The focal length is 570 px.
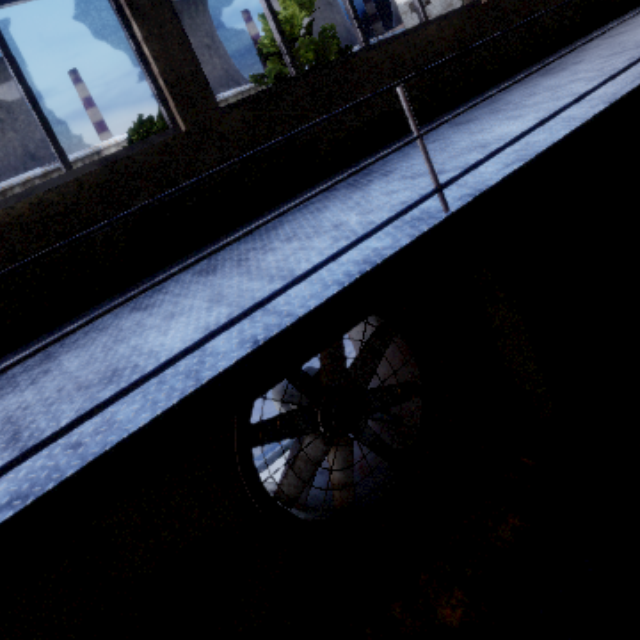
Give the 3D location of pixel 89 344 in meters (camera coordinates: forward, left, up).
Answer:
(3.29, 1.33, -0.12)

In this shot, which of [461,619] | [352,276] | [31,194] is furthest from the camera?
[461,619]

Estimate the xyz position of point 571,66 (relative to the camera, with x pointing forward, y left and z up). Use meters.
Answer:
(5.32, -2.45, 2.47)

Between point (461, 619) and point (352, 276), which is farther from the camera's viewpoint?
point (461, 619)

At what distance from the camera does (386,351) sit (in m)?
6.26

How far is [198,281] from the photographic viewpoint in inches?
141

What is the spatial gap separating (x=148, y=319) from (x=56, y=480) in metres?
1.46

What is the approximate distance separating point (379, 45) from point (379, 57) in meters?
0.18

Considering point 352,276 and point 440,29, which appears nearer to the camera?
point 352,276

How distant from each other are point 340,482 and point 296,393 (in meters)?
0.92

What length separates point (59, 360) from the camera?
3247 millimetres

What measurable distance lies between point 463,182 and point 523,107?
1792 mm

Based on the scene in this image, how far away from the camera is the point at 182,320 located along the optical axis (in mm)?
2940

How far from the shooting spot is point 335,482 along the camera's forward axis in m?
5.70

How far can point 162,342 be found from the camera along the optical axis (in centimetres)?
275

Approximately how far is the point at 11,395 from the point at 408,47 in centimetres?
487

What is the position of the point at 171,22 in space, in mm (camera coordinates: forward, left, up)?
(4274, 1199, 2411)

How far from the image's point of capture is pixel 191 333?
2691 millimetres

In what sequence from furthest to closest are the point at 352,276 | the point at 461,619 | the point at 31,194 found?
the point at 461,619, the point at 31,194, the point at 352,276

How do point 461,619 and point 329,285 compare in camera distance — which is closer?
point 329,285

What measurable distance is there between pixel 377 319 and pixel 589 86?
9.10ft

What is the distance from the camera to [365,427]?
18.6 ft

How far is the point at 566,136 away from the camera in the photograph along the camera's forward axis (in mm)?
3143
